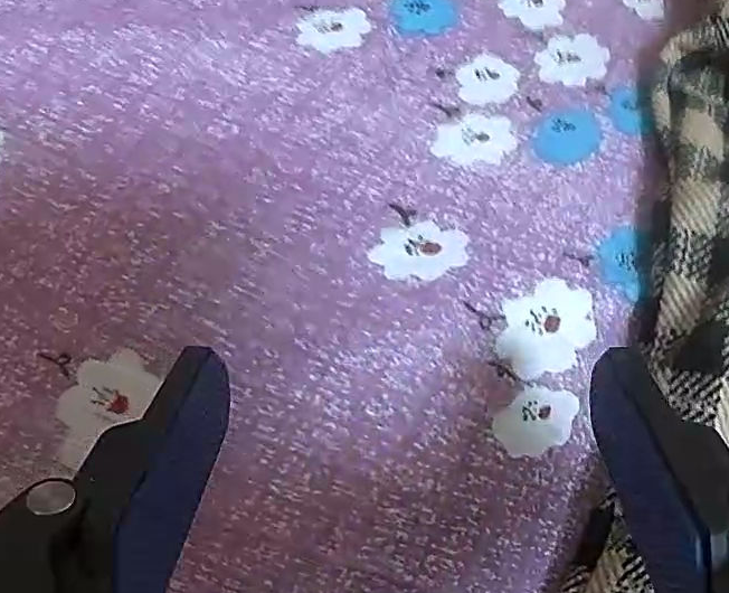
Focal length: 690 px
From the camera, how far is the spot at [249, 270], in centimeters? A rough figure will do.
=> approximately 16 cm
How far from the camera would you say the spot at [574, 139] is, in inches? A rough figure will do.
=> approximately 7 in
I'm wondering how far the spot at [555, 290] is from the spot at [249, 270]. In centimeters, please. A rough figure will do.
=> approximately 7 cm
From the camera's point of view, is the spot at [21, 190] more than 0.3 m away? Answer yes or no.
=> no
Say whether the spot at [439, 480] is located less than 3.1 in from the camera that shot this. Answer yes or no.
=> no
